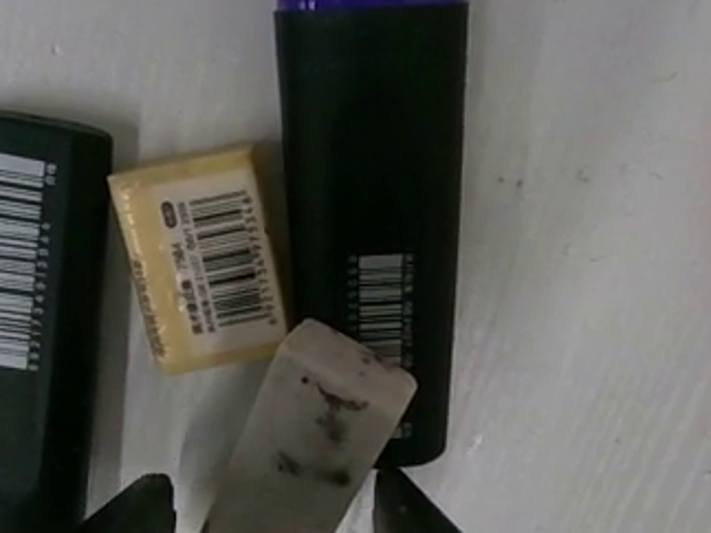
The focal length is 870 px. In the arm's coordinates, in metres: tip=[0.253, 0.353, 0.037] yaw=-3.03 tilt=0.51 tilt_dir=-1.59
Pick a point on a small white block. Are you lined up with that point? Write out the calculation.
Small white block: at (331, 404)
Where the gripper would land: (273, 490)
Offset right in the picture ≈ 0.009 m
Offset up in the picture ≈ 0.020 m
Picture right, in the arm's axes = (cos(yaw), sin(yaw)) = (cos(-3.03), sin(-3.03)) = (-0.994, -0.111)
Picture up, in the arm's axes = (-sin(yaw), cos(yaw)) = (0.111, -0.994)
Move = offset right × picture right + offset up × picture up = 0.009 × (-0.994, -0.111) + 0.020 × (0.111, -0.994) = (-0.007, -0.021) m
Target = tip + move = (0.253, 0.353) + (-0.007, -0.021) = (0.246, 0.332) m
Distance to move = √((-0.007)² + (-0.021)²) = 0.022 m
Lined up (within 0.02 m)? 0.022 ≥ 0.02, so no
